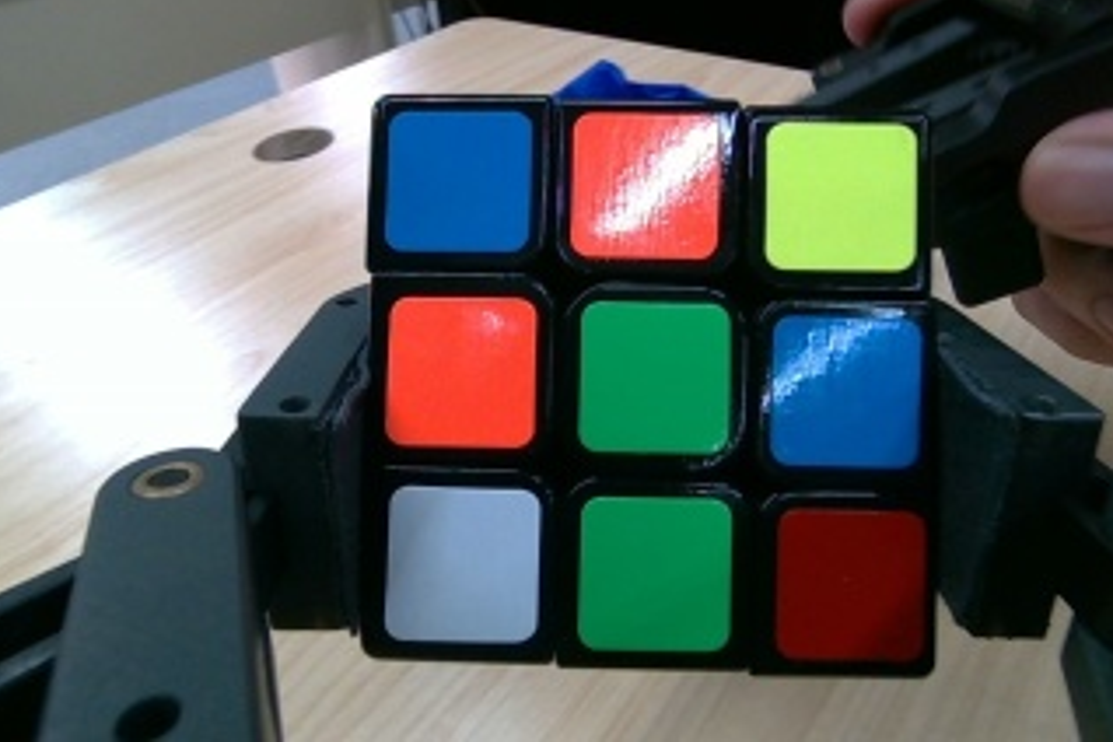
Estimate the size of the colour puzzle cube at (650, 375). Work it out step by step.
True span ≈ 6.2 cm
Edge pixels: (645, 667), (656, 104)
Span in the image = sqrt((656 - 645)^2 + (667 - 104)^2) = 563 px
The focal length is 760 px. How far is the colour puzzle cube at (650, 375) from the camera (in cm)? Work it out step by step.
Distance = focal length * true span / span in the image = 760 * 6.2 / 563 = 8.4 cm
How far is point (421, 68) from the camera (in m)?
0.560
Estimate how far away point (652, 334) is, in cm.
8.1
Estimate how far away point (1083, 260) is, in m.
0.157
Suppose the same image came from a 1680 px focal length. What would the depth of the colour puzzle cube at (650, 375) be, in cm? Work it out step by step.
Distance = focal length * true span / span in the image = 1680 * 6.2 / 563 = 18.5 cm
